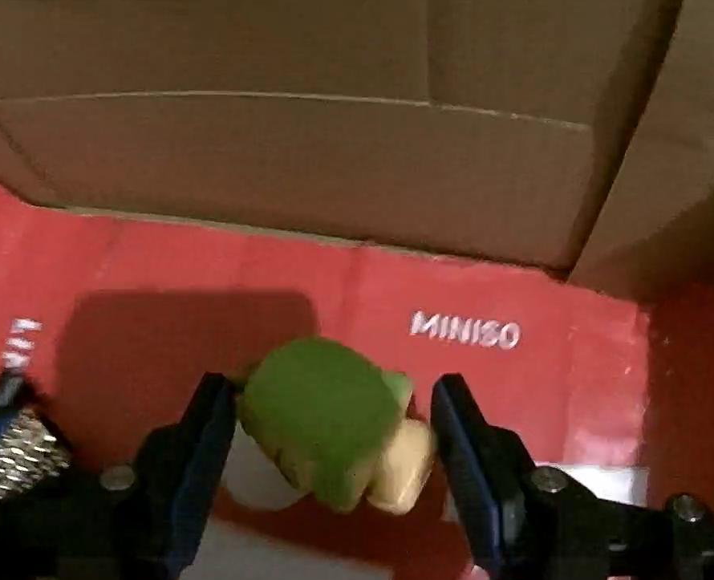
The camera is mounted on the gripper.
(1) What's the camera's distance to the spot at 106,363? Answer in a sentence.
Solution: From where the picture was taken, the spot at 106,363 is about 0.164 m away.
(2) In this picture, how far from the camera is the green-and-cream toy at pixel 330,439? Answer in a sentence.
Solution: The green-and-cream toy at pixel 330,439 sits 0.097 m from the camera.
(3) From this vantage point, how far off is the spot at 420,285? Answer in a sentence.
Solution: In this image, the depth of the spot at 420,285 is roughly 0.164 m.
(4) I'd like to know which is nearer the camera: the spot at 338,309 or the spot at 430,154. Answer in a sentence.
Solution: The nearer to the camera, of the spot at 338,309 and the spot at 430,154, is the spot at 430,154.
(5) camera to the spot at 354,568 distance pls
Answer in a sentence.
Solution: Looking through the camera, the spot at 354,568 is about 0.110 m away.
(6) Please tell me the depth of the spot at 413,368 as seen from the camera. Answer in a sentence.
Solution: The range from the camera to the spot at 413,368 is 0.155 m.
